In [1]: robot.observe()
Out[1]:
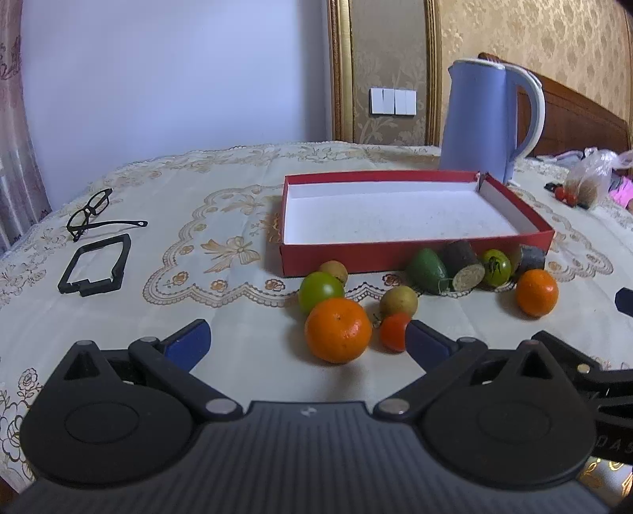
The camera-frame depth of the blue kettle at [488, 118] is 392 millimetres.
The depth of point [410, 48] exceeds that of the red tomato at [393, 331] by 607 millimetres.
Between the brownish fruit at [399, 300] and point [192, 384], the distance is 165 millimetres.
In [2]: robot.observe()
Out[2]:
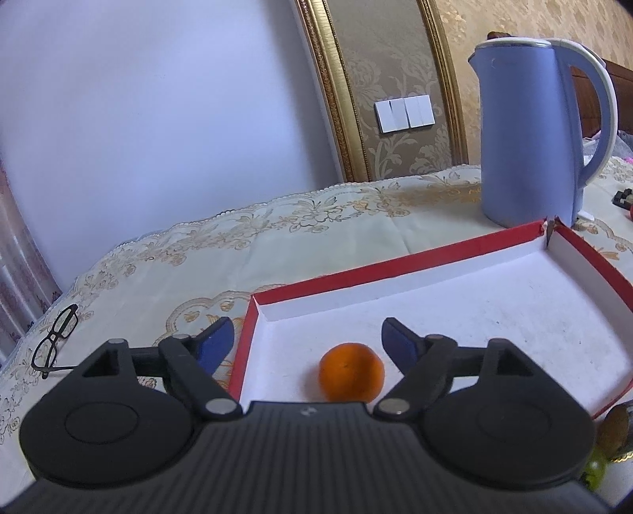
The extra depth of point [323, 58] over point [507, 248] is 397 millimetres.
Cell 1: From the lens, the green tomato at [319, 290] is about 210 millimetres away.
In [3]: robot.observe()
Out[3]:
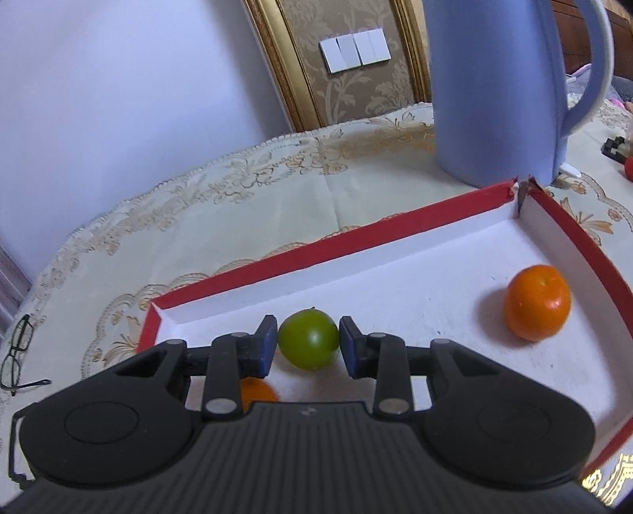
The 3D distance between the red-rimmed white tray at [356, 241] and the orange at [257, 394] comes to 119 millimetres.
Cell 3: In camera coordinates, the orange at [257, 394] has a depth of 136 millimetres.
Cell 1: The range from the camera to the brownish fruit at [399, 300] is 203 millimetres.
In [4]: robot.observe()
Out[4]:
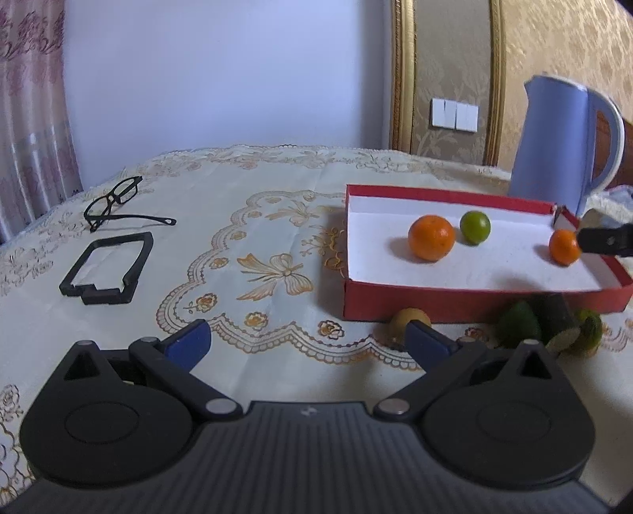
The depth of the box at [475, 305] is 176 millimetres.
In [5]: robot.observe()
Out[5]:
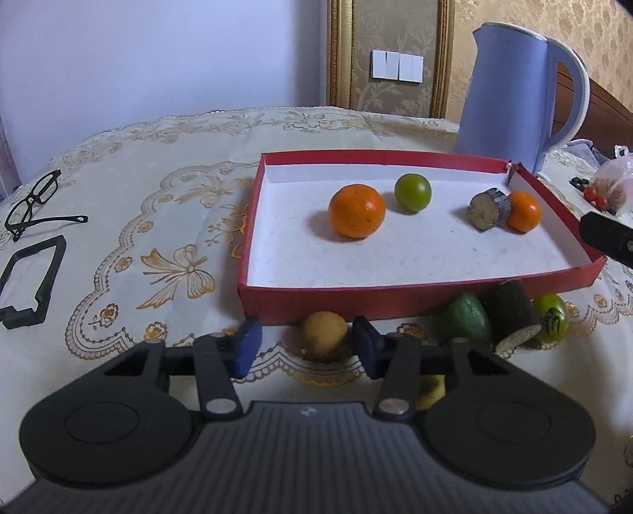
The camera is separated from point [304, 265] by 209 millimetres.
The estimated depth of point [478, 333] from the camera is 139 millimetres.
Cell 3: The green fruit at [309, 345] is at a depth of 135 millimetres.
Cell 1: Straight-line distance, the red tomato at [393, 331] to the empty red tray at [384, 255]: 85 millimetres.
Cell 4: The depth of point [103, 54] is 709 millimetres.
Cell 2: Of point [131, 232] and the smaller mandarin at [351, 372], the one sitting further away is point [131, 232].
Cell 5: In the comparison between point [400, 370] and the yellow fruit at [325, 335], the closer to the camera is point [400, 370].
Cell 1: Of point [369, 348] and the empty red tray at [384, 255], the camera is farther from the empty red tray at [384, 255].
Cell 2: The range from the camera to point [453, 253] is 247 millimetres.
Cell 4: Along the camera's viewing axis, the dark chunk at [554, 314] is 147 millimetres out.
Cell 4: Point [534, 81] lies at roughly 307 millimetres from the camera.
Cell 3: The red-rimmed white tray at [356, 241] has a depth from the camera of 202 millimetres.
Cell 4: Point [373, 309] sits 191 millimetres from the camera.
